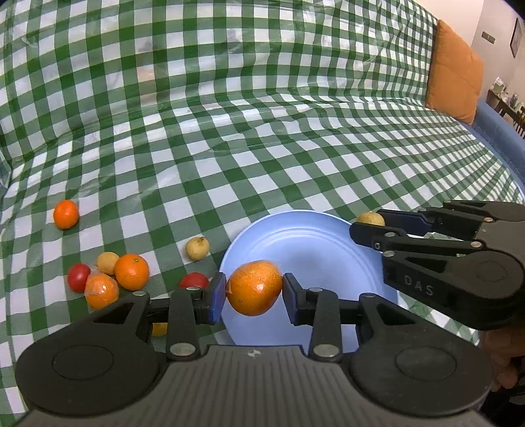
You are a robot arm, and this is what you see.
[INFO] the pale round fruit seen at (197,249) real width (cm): 3.0
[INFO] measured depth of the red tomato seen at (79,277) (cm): 20.5
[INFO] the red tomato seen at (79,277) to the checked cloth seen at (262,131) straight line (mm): 369
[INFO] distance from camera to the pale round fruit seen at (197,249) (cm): 25.7
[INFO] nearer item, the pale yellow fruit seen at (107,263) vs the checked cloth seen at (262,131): pale yellow fruit
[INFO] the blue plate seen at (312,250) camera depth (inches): 11.3
